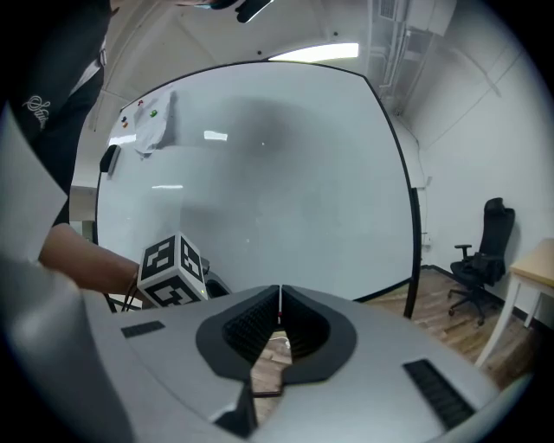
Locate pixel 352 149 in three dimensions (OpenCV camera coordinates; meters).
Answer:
(0.213, -0.210, 0.319)

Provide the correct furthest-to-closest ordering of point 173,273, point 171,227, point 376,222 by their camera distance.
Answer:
point 376,222
point 171,227
point 173,273

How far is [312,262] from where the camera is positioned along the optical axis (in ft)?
0.97

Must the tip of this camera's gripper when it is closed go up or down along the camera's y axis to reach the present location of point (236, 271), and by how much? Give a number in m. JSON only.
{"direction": "down", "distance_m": 0.062}

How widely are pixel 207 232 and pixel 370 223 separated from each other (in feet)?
1.38

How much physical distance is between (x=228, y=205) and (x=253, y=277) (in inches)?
6.97

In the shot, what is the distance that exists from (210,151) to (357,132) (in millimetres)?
435

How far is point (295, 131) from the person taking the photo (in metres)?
0.31

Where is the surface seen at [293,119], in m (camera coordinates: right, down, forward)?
(0.040, -0.287, 0.312)

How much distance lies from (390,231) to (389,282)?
0.520ft

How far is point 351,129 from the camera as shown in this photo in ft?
1.06

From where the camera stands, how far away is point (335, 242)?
11.93 inches

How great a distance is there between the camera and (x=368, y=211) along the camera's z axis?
31.3 cm

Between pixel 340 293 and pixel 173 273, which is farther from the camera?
pixel 340 293

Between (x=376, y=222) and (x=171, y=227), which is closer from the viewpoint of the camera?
(x=171, y=227)

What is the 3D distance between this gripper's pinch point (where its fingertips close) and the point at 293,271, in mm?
201

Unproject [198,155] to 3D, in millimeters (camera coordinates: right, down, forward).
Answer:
(-211, -176, 292)

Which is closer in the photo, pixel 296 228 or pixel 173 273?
pixel 173 273

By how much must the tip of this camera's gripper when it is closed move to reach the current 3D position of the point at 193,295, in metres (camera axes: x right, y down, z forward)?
(-0.086, 0.028, 0.011)

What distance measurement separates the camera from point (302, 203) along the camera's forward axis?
11.92 inches

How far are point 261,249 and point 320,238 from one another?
0.461 feet

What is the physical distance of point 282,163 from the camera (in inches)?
11.97

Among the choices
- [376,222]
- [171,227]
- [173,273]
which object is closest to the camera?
[173,273]

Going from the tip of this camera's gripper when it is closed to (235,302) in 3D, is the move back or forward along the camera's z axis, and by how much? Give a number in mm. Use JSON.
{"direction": "back", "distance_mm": 32}

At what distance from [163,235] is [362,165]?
0.58 metres

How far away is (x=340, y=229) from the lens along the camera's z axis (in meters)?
0.31

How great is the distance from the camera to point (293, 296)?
8.4 centimetres
